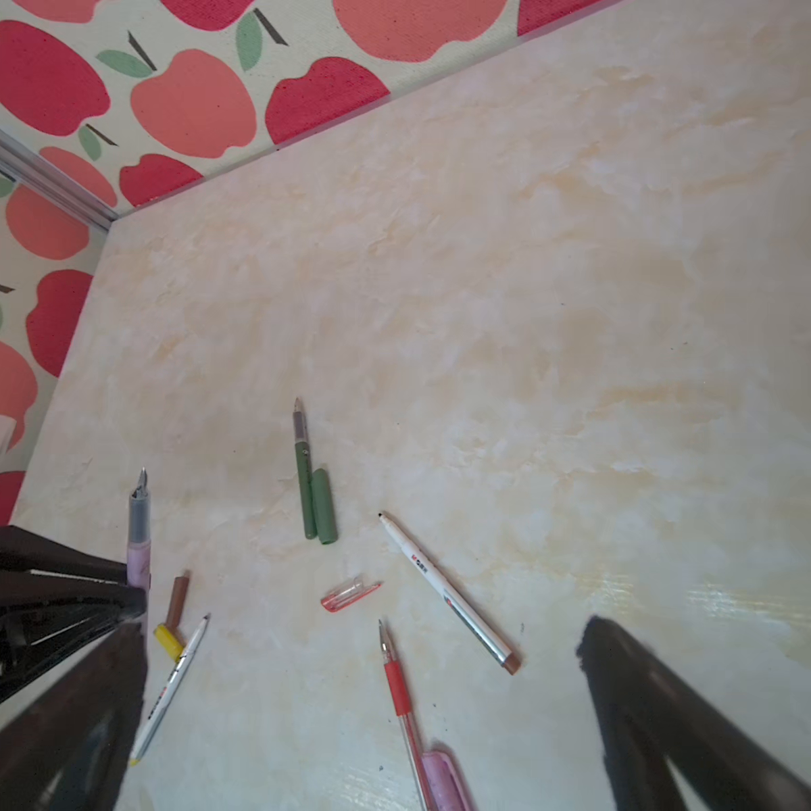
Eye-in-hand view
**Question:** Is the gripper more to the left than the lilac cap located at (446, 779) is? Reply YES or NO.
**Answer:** YES

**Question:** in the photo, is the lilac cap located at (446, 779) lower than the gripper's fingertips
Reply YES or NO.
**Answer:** YES.

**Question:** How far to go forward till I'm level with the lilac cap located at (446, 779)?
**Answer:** Projected onto the approach axis, the distance from the fingertips to the lilac cap located at (446, 779) comes to 81 millimeters.

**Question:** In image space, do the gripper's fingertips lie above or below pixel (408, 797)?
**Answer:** The gripper's fingertips appear above pixel (408, 797) in the picture.

